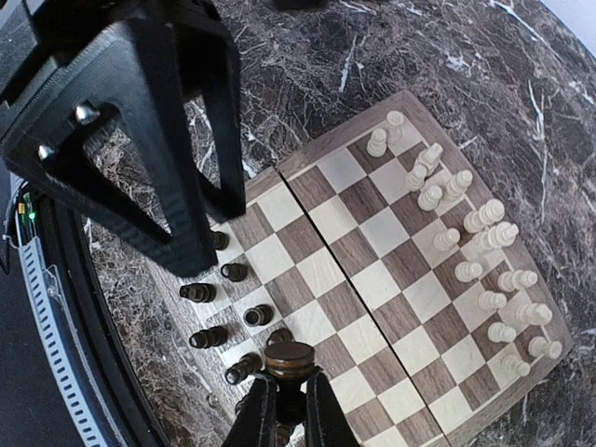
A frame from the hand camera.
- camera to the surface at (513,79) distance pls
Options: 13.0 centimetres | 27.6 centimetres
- 27.6 centimetres
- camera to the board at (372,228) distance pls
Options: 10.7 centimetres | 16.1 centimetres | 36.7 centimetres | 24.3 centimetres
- 24.3 centimetres
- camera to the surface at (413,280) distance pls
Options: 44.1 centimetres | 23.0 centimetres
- 23.0 centimetres
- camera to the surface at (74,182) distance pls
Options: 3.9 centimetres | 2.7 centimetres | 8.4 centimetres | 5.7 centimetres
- 8.4 centimetres
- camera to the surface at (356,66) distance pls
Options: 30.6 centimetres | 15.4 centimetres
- 30.6 centimetres
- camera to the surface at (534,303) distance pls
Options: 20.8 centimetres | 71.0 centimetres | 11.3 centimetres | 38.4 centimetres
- 20.8 centimetres
